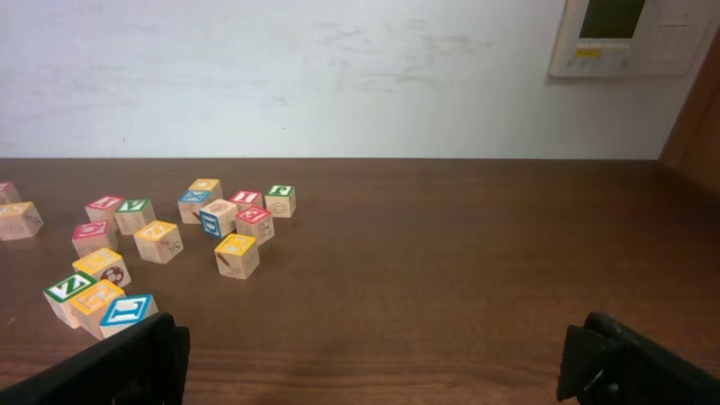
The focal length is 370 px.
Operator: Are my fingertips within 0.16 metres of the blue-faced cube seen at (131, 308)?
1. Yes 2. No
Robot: 2
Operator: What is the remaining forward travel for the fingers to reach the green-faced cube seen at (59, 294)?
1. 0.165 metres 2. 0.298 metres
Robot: 1
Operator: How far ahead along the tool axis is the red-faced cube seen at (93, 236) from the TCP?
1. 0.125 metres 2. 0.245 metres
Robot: 2
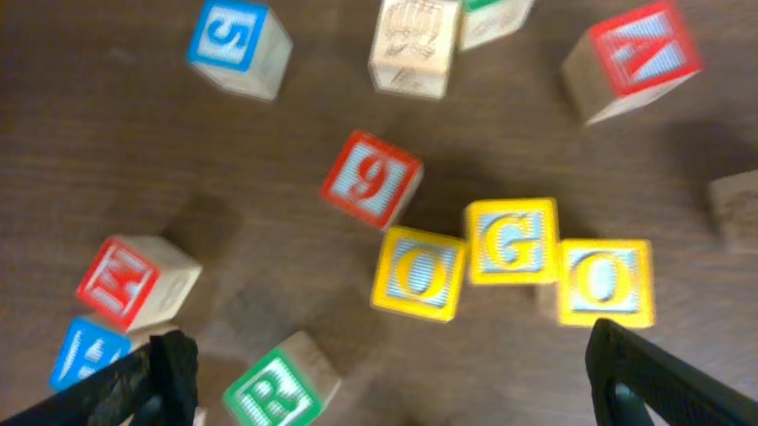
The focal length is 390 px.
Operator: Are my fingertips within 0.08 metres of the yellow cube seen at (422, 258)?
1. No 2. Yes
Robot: 2
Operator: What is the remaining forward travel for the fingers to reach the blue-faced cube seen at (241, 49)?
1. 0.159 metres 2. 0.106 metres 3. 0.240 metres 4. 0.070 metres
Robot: 2
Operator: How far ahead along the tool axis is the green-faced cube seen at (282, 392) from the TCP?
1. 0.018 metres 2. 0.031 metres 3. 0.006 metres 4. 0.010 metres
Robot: 2
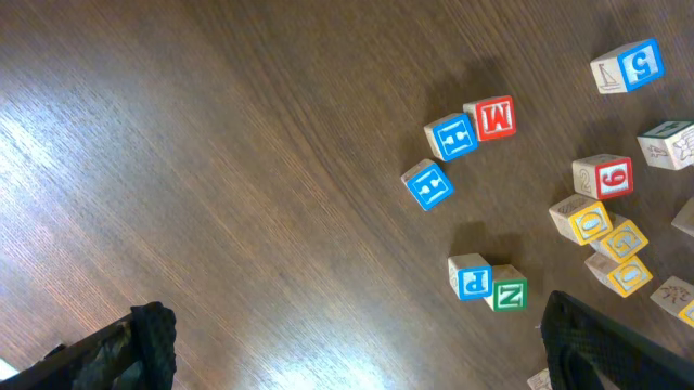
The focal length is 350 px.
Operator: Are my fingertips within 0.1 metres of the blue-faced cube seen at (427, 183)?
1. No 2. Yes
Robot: 1
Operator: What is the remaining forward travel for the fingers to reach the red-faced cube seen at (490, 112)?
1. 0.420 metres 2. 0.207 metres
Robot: 2
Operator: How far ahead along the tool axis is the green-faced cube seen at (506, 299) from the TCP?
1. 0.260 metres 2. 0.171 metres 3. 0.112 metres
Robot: 2
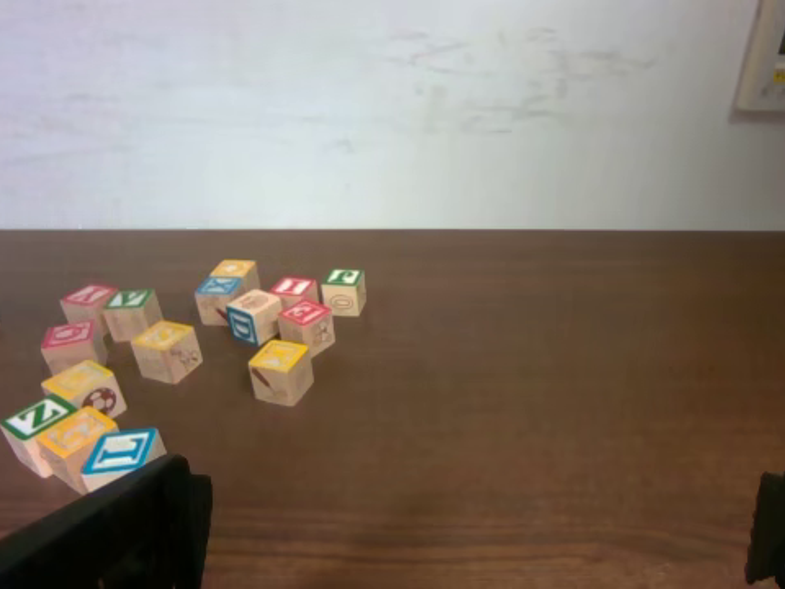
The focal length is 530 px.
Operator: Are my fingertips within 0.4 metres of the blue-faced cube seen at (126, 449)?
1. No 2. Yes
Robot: 2
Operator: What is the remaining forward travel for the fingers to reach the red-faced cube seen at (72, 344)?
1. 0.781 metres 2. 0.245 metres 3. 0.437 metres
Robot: 2
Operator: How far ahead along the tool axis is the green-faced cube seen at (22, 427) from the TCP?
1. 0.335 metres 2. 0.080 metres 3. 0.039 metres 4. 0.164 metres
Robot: 4
